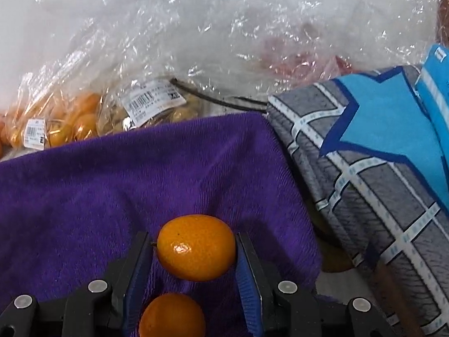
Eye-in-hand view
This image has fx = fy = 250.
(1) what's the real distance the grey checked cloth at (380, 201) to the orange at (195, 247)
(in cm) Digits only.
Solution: 8.7
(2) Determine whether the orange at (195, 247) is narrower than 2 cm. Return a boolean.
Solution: False
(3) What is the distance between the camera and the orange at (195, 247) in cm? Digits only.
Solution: 10.2
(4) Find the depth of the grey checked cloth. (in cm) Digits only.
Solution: 9.2
